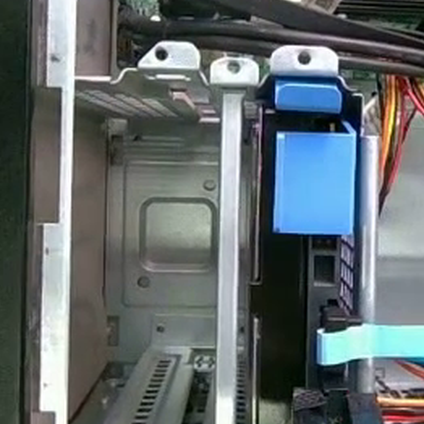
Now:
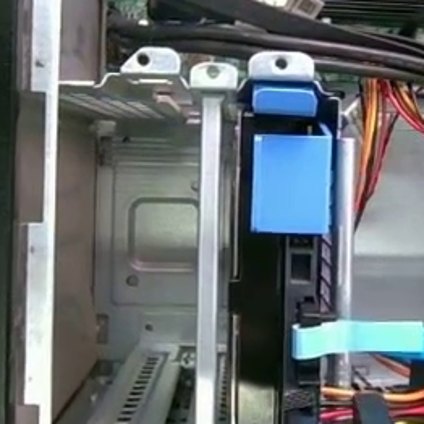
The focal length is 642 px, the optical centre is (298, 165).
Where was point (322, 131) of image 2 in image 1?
[346, 129]
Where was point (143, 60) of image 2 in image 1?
[161, 55]
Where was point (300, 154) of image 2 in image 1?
[323, 152]
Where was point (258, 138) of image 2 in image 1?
[280, 135]
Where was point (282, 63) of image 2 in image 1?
[305, 58]
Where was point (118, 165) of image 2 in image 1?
[129, 165]
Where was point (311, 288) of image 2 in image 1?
[334, 291]
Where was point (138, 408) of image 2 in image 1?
[152, 412]
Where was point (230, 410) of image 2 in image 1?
[250, 416]
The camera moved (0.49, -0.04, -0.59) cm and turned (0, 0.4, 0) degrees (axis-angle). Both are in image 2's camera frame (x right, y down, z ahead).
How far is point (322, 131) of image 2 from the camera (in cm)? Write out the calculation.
In image 1: (346, 129)
Lens distortion: small
Without the rotation = (346, 129) rotated by (0, -0.4, 0) degrees = (341, 129)
Parallax in x = 341 - 322 = 19 px
Pixels from centre = 341 - 298 = 43 px
Depth = (focal length · move right - pixels from centre · move ahead) / parallax = (642 · 0.49 - 43 · (-0.59)) / 19 = (314.58 - (-25.37)) / 19 = 339.95 / 19 = 17.9 cm
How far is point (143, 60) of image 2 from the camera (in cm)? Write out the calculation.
In image 1: (161, 55)
Lens distortion: small
Without the rotation = (161, 55) rotated by (0, -0.4, 0) degrees = (156, 55)
Parallax in x = 156 - 143 = 13 px
Pixels from centre = 156 - 298 = -142 px
Depth = (focal length · move right - pixels from centre · move ahead) / parallax = (642 · 0.49 - (-142) · (-0.59)) / 13 = (314.58 - 83.78) / 13 = 230.8 / 13 = 17.8 cm
